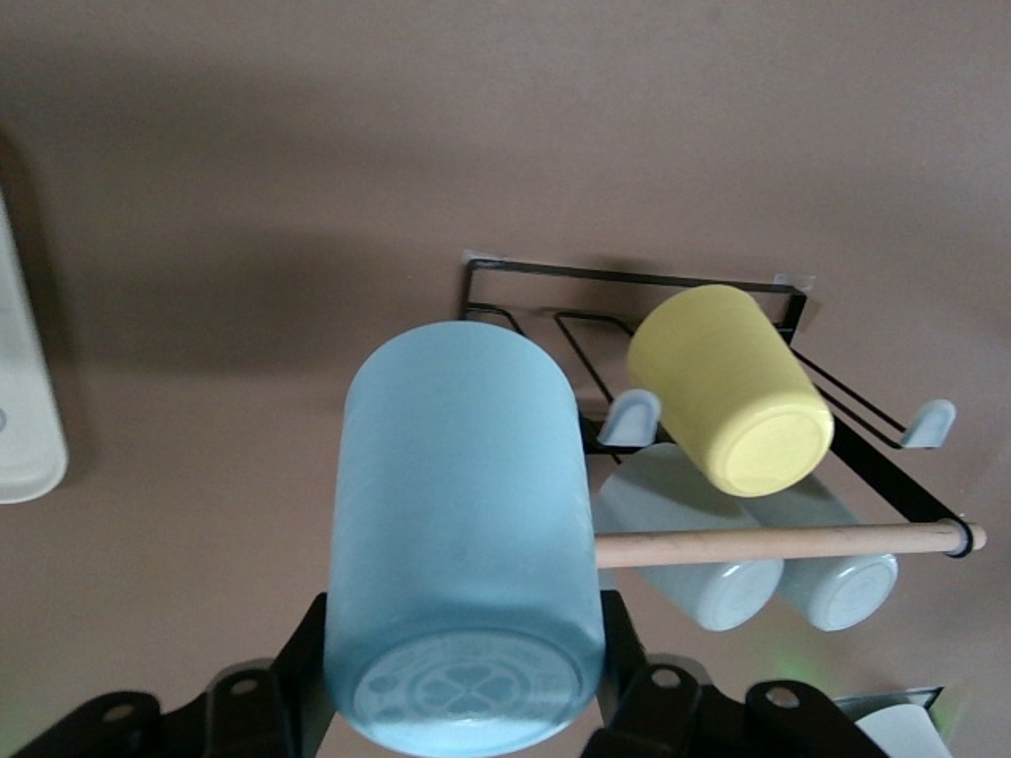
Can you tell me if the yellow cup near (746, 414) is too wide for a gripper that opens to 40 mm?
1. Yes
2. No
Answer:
1. Yes
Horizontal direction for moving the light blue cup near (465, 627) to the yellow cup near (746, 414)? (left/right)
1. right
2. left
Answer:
1. right
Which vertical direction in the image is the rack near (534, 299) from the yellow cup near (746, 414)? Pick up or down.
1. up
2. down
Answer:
1. up
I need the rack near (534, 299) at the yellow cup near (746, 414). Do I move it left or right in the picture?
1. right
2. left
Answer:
1. right
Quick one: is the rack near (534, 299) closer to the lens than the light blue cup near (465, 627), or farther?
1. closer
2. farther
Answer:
2. farther
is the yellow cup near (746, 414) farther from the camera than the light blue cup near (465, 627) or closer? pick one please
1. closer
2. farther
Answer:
2. farther
